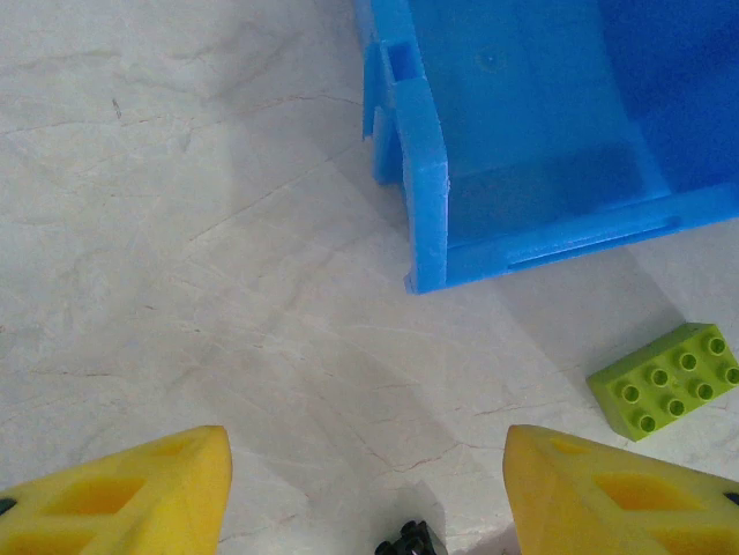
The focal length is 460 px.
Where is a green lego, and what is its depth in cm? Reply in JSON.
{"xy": [684, 369], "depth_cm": 21.4}
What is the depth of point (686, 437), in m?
0.234
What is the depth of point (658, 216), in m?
0.186
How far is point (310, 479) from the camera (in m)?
0.230
